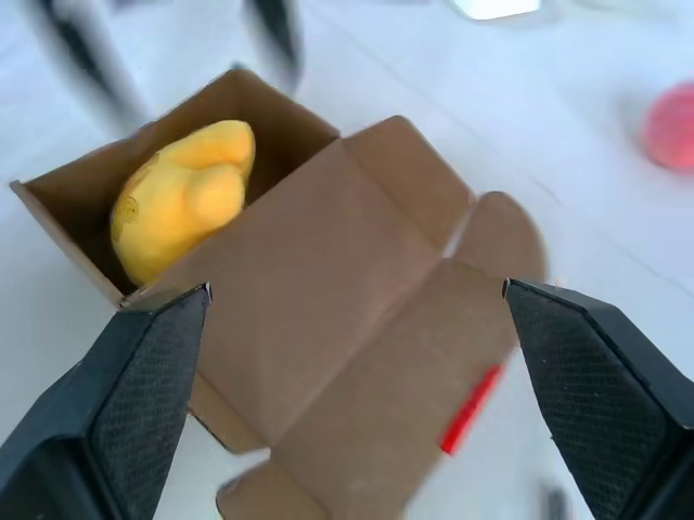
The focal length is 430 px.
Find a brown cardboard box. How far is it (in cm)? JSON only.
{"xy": [350, 338], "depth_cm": 23.2}
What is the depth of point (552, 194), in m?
0.31
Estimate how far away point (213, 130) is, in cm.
23.4
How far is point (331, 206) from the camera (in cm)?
24.0
